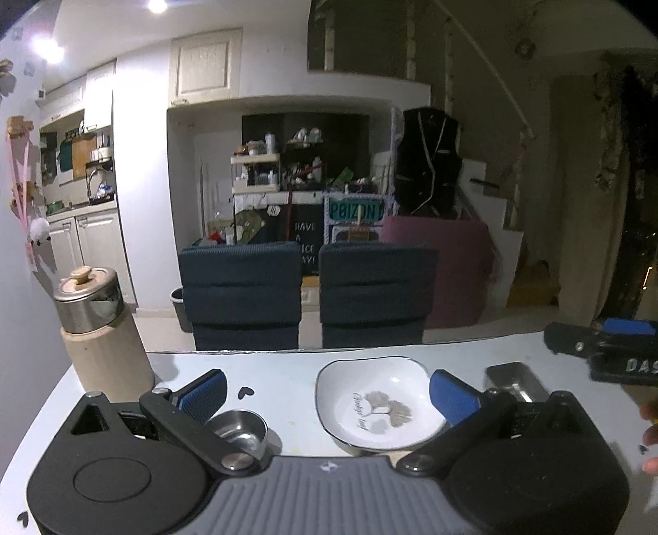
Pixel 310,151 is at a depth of 193 cm.
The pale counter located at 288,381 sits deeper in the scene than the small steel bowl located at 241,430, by 13 cm.
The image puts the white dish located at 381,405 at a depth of 46 cm.
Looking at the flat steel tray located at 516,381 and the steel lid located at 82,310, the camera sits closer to the steel lid.
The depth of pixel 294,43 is 135 cm.
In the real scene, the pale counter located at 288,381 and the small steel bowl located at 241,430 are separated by 14 cm, point to point.
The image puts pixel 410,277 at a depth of 94 cm.
